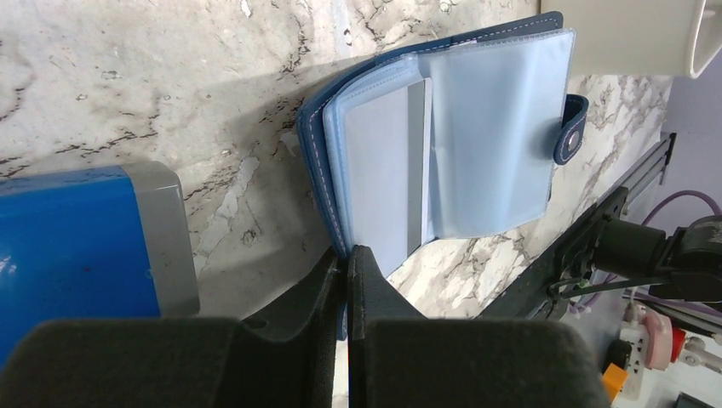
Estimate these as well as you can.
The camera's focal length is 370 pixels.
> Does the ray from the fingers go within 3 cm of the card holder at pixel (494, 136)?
no
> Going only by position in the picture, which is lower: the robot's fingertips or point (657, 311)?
point (657, 311)
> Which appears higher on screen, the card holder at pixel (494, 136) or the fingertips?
the card holder at pixel (494, 136)
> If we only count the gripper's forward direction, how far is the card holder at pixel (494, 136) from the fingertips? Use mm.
roughly 45 mm
